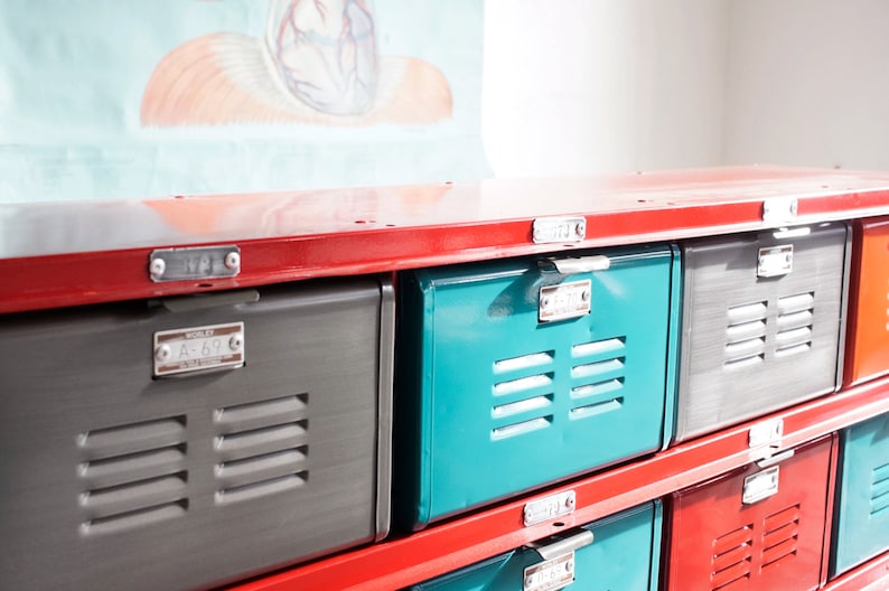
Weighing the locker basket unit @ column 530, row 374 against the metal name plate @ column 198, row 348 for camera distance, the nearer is the metal name plate.
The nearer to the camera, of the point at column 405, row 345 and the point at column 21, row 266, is the point at column 21, row 266.
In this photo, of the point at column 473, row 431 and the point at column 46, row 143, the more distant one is the point at column 46, row 143.
